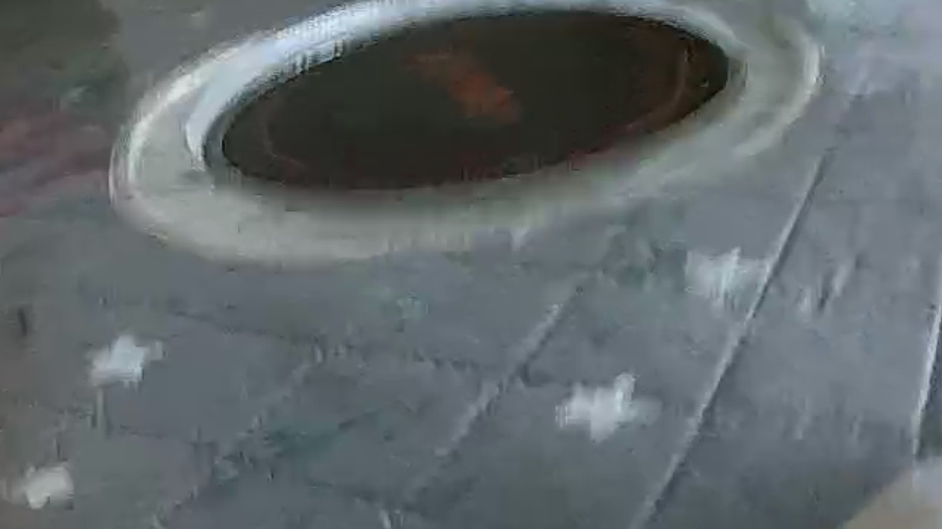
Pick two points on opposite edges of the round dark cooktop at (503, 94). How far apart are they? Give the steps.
Actual size ≈ 22.6 cm
Endpoints: (219, 132), (731, 65)
Apparent size = √((731 - 219)² + (132 - 65)²) = 516 px
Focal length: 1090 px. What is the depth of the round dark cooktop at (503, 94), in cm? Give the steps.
Depth = focal length × actual size / apparent size = 1090 × 22.6 / 516 = 47.7 cm
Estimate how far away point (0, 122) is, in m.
0.524
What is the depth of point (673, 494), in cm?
24.2
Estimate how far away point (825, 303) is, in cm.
29.7
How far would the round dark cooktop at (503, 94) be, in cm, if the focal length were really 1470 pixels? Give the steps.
Depth = focal length × actual size / apparent size = 1470 × 22.6 / 516 = 64.4 cm
